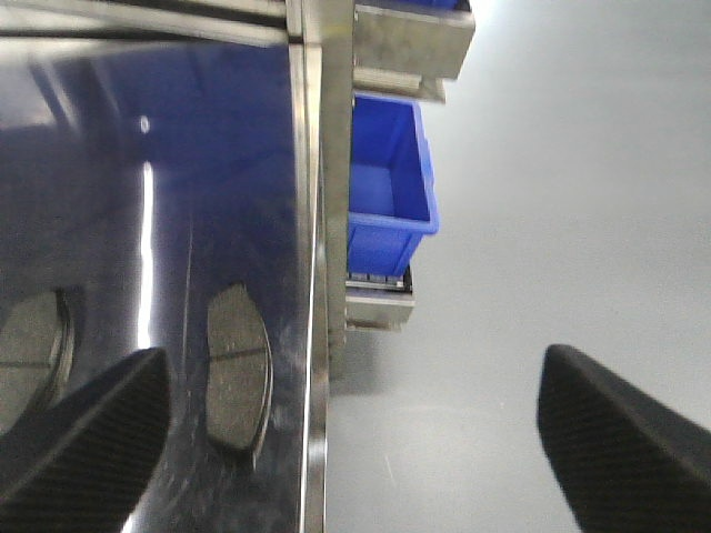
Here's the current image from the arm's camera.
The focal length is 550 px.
Depth reading at pixel (702, 416), in cm? Tell me briefly. Depth: 119.7 cm.
what is distance of pixel (567, 393) to the camera
(in cm) Answer in a sentence. That's 11.1 cm.
What's the distance between pixel (413, 350) and pixel (702, 416), in cm? Answer in a sentence. That's roughly 63.4 cm.
how far away is pixel (433, 484) from the camera in this shot
(in cm) Answer in a sentence. The depth is 106.5 cm.
What depth would a depth sensor at the camera report for pixel (656, 351), in cm? Tell me briefly. 129.2 cm from the camera.
Estimate how far from the lens pixel (416, 388) is. (in cm) Tell me briefly. Roughly 118.3 cm.
Need depth of pixel (413, 350) from the camera. (in cm) Tell me briefly. Close to 124.0 cm.
Taking depth into account, what's the distance between pixel (416, 388) and pixel (383, 418), in cm? Answer in a sentence. They're about 9.9 cm apart.
